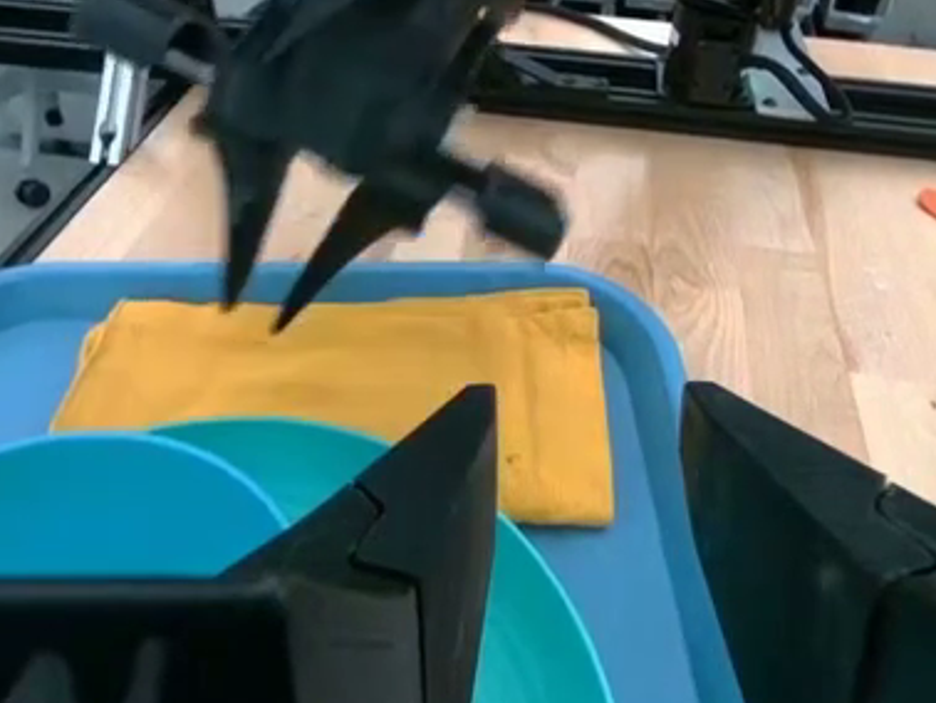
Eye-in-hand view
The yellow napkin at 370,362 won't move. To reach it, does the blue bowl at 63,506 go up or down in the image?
Up.
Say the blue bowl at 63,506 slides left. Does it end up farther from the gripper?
Yes.
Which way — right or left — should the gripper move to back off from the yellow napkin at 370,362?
Right.
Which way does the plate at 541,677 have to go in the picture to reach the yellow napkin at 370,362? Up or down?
Up.
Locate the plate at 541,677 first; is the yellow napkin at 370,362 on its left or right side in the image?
Left.
